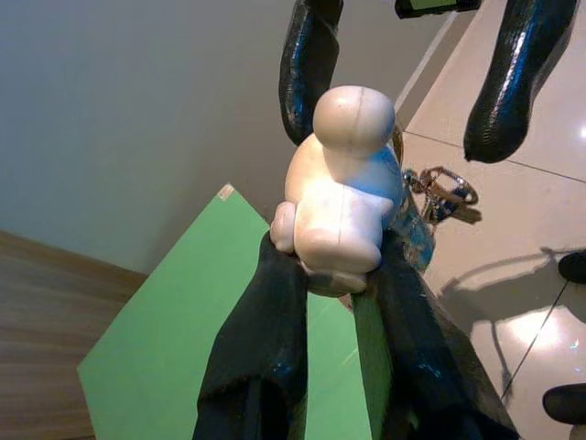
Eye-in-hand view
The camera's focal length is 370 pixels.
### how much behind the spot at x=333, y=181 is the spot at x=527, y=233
Around 71.2 cm deeper.

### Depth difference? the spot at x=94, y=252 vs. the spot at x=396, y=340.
Estimated 50.3 cm.

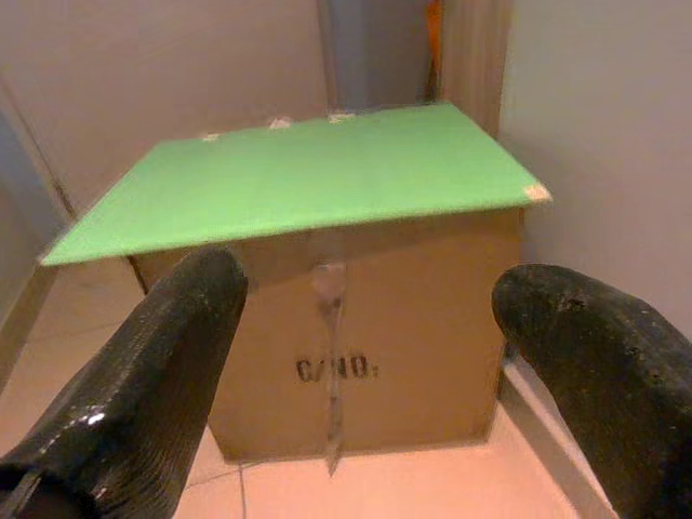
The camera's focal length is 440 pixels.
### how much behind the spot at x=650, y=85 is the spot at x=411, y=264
Around 11.3 cm deeper.

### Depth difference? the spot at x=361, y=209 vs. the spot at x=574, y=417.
Estimated 41.1 cm.

